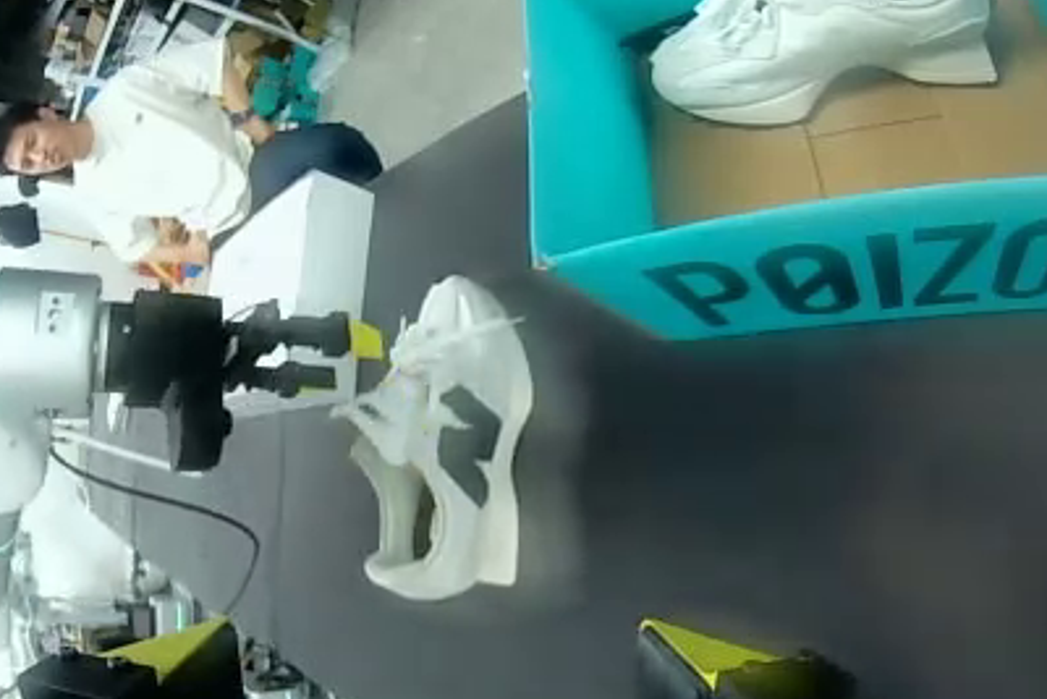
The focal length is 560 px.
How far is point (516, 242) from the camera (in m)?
0.505
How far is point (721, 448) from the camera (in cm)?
34.6
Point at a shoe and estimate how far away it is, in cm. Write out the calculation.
Location: (448, 378)
Endpoints: (419, 319), (469, 586)
Size in pixels = √((469 − 419)² + (586 − 319)²) = 272 px
True size ≈ 23.1 cm
Depth = focal length × true size / size in pixels = 560 × 23.1 / 272 = 47.6 cm
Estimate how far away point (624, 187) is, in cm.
35.8
